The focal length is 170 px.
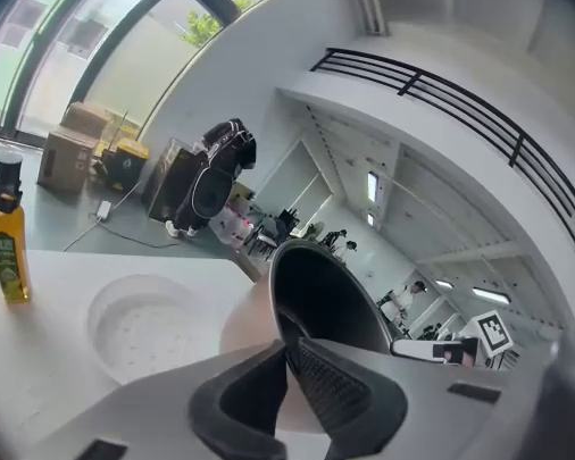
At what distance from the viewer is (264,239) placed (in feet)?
10.93

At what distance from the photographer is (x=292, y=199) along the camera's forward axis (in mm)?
4685

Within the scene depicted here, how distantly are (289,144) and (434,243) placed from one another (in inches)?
155.04

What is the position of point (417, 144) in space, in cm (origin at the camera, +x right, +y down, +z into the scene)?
(130.8, -91.2, 144.2)

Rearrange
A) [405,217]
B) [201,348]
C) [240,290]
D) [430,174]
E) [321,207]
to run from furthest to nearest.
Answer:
[321,207]
[405,217]
[430,174]
[240,290]
[201,348]

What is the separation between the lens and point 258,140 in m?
2.86

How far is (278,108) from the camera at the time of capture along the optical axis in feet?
8.77

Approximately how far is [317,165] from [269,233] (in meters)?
2.25

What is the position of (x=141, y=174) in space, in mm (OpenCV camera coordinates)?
(-1788, -742, 1736)

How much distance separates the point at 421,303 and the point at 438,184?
3.99 metres

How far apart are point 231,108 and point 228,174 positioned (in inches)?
56.74

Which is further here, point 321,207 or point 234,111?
point 321,207

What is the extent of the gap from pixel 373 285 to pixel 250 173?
442.8 cm

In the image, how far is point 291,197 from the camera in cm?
456.5

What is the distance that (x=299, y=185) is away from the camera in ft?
14.75

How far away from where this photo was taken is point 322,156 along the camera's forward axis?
4222mm

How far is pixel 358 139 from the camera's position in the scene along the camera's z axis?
104.16 inches

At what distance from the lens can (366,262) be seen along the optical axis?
4777mm

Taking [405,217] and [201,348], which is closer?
[201,348]

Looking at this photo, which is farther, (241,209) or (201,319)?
(241,209)

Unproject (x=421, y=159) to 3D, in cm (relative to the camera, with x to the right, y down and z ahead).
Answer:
(174.7, -98.7, 189.0)

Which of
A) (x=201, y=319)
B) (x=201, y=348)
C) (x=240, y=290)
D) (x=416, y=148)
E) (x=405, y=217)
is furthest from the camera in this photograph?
(x=405, y=217)

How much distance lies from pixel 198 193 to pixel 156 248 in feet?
2.12
